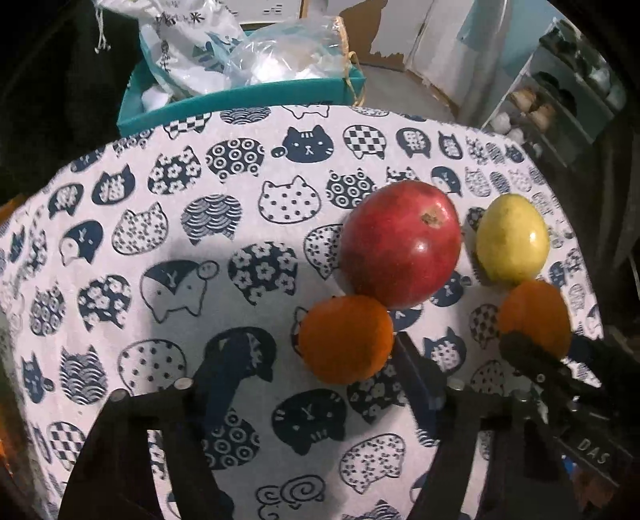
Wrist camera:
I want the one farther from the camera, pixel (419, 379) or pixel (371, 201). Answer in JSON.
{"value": "pixel (371, 201)"}
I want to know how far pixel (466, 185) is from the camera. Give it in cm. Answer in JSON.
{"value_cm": 20.7}
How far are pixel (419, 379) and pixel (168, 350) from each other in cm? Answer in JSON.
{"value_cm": 12.2}
